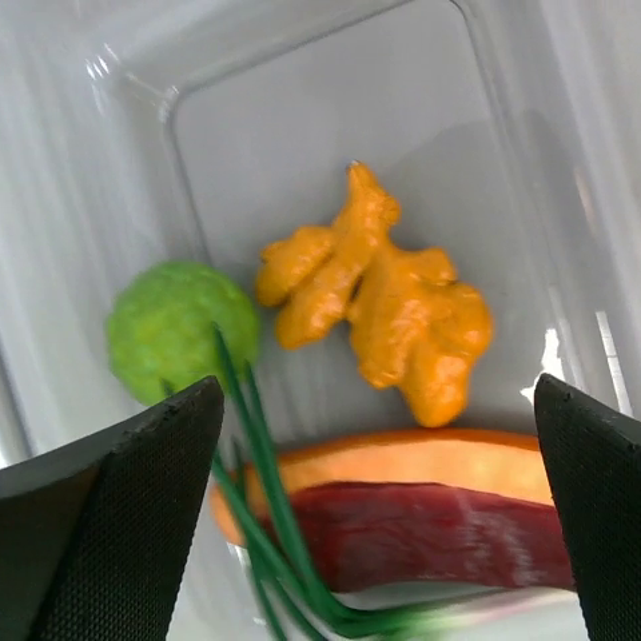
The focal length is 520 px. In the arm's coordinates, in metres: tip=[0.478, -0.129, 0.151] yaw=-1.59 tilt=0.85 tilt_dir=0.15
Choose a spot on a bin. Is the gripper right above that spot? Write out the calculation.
Bin: pixel (111, 79)
Where the gripper would land: (415, 343)
Gap right in the picture ~ -0.184 m
Gap up in the picture ~ 0.149 m
Picture right, in the arm's axes = (cos(yaw), sin(yaw)) = (cos(-1.59), sin(-1.59)) = (-0.019, -1.000)
Picture up, in the arm's axes = (-sin(yaw), cos(yaw)) = (1.000, -0.019)
Move = gap right * picture right + gap up * picture up = -0.184 * (-0.019, -1.000) + 0.149 * (1.000, -0.019) = (0.152, 0.181) m
Target = tip + move = (0.478, -0.129) + (0.152, 0.181) = (0.630, 0.052) m
Distance to move = sqrt(0.152**2 + 0.181**2) = 0.236 m
Lined up (within 0.02 m)? 0.236 >= 0.02, so no
